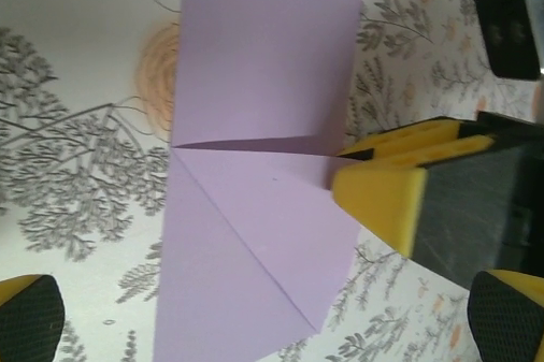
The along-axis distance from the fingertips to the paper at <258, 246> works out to 7 cm.
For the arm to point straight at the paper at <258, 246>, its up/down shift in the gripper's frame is 5 cm down.
